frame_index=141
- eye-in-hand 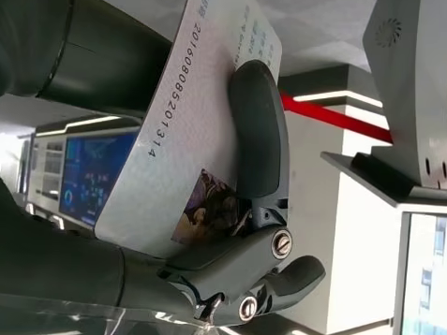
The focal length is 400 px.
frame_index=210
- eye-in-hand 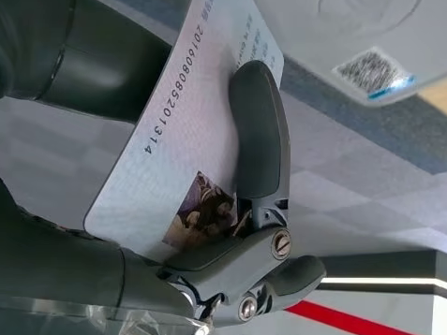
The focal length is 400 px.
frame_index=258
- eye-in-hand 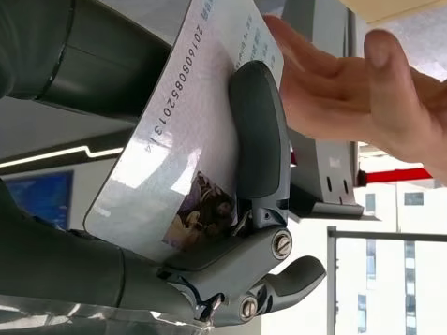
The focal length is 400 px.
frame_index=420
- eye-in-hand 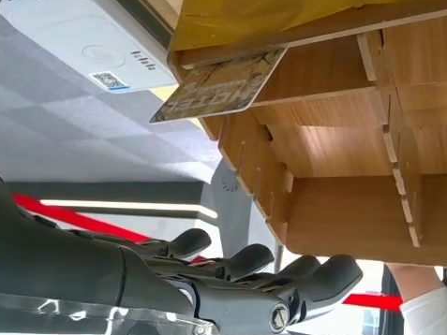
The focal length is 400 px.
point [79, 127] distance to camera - 2.81 metres
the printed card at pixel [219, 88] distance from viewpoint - 0.17 metres
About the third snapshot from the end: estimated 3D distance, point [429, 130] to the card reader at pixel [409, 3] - 1.62 metres
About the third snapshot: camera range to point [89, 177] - 5.21 metres
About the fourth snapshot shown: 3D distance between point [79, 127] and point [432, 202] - 2.80 metres
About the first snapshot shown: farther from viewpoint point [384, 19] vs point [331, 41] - point [331, 41]
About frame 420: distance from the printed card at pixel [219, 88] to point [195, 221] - 3.38 metres
